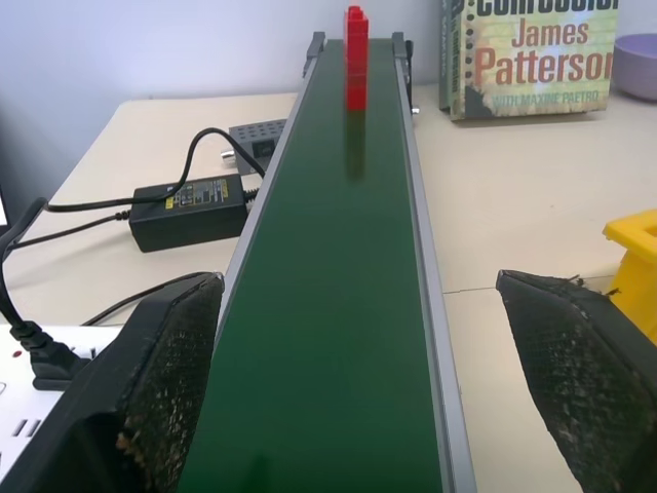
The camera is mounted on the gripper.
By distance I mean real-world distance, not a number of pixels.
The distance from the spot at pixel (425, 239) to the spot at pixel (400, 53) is 0.334 m.
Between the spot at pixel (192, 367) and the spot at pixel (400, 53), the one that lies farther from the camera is the spot at pixel (400, 53).
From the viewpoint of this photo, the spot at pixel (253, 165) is 0.326 m away.
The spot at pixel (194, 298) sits 0.082 m from the camera.
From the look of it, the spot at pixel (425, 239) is 0.203 m from the camera.
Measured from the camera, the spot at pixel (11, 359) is 0.221 m away.
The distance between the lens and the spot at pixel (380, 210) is 0.225 m.
